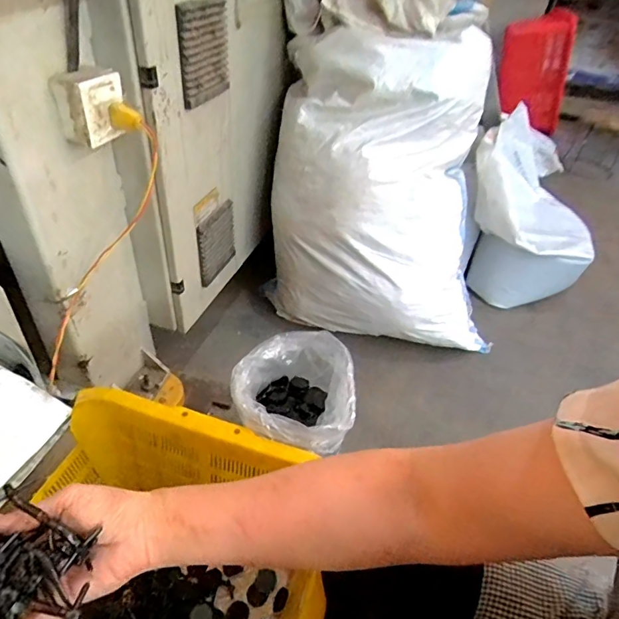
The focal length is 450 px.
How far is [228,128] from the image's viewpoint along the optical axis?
0.895 m

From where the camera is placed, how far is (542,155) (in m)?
1.722

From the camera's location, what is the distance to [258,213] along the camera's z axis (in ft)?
3.714

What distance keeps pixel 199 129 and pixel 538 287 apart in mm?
1011

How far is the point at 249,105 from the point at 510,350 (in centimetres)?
87.1

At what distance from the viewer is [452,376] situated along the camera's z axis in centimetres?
110.4

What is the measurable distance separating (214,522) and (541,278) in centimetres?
120.7

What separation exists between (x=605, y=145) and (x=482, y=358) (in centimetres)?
174.2

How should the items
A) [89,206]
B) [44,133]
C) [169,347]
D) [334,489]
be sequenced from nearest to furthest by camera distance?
[334,489], [44,133], [89,206], [169,347]

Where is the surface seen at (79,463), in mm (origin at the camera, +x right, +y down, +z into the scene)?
(-352, 236, 690)

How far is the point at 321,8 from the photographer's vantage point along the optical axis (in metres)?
0.931

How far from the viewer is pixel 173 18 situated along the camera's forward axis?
655 millimetres

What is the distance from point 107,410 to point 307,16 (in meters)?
0.877

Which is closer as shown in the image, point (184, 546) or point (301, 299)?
point (184, 546)

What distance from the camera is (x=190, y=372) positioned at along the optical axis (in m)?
1.026

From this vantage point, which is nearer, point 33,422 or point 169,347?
point 33,422

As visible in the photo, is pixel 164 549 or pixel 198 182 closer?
pixel 164 549

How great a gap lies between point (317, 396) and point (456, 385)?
0.446 meters

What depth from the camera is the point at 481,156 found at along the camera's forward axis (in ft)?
3.549

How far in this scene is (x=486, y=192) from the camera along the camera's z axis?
3.651ft

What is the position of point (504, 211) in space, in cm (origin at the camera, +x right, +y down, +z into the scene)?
(50.0, -25.1, 115.9)

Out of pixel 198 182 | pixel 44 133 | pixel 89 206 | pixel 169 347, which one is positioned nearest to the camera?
pixel 44 133

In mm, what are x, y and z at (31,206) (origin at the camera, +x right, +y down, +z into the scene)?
(-370, -137, 601)
